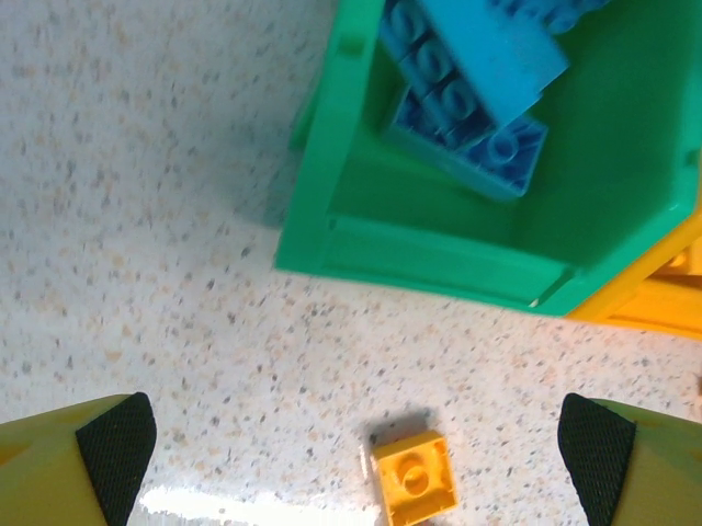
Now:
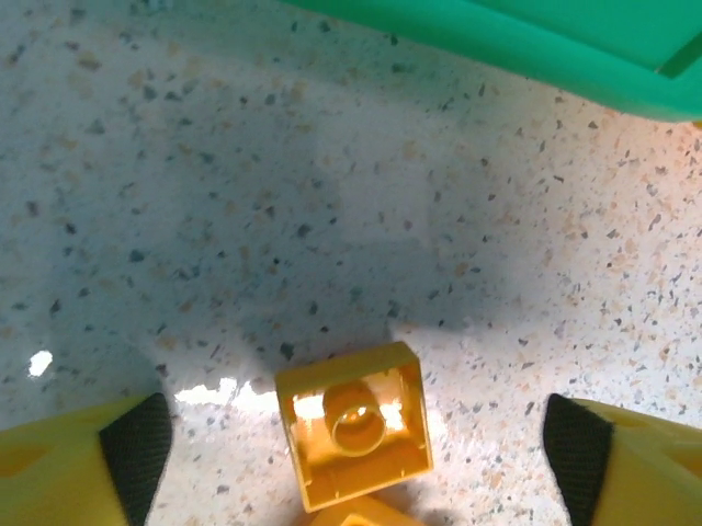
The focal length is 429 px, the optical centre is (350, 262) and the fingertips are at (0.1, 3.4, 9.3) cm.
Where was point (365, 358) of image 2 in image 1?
[416, 440]
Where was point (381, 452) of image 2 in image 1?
[427, 497]
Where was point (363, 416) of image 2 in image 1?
[417, 475]
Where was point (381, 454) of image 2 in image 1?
[427, 500]
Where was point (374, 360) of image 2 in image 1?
[421, 439]
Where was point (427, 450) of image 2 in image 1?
[453, 493]
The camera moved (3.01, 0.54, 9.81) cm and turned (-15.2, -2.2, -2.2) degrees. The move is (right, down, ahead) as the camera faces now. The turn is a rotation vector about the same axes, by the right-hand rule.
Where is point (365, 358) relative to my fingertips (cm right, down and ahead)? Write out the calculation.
In image 1: (416, 440)
Lens distortion: small
Corrected for the turn = (416, 440) rotated by (15.2, 2.2, 2.2) degrees = (423, 320)
Parallax in x = 423 - 365 = 58 px
Pixels from centre = 423 - 350 = 73 px
Depth = (focal length · move right - pixels from centre · move ahead) / parallax = (429 · 3.01 - 73 · 9.81) / 58 = (1291.29 - 716.13) / 58 = 575.16 / 58 = 9.9 cm
Right of the camera = (x - centre x) · depth / focal length = (365 - 350) · 9.9 / 429 = 0.3 cm
Down from the camera = (y - centre y) · depth / focal length = (358 - 262) · 9.9 / 429 = 2.2 cm
Offset = (right, down, depth) - fingertips = (0.3, 2.2, 9.9) - (0.1, 3.4, 9.3) = (0.2, -1.2, 0.6) cm
Would the fingertips close on that exact spot? maybe
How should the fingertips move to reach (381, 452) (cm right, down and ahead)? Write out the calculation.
In image 1: (427, 497)
Lens distortion: small
Corrected for the turn = (427, 497) rotated by (15.2, 2.2, 2.2) degrees = (429, 369)
Parallax in y = 369 - 452 = -83 px
Pixels from centre = 369 - 262 = 107 px
Depth = (focal length · move down - pixels from centre · move ahead) / parallax = (429 · 0.54 - 107 · 9.81) / (-83) = (231.66 - 1049.67) / (-83) = -818.01 / (-83) = 9.9 cm
Right of the camera = (x - centre x) · depth / focal length = (381 - 350) · 9.9 / 429 = 0.7 cm
Down from the camera = (y - centre y) · depth / focal length = (452 - 262) · 9.9 / 429 = 4.4 cm
Offset = (right, down, depth) - fingertips = (0.7, 4.4, 9.9) - (0.1, 3.4, 9.3) = (0.6, 1.0, 0.6) cm
Would the fingertips close on that exact spot? maybe
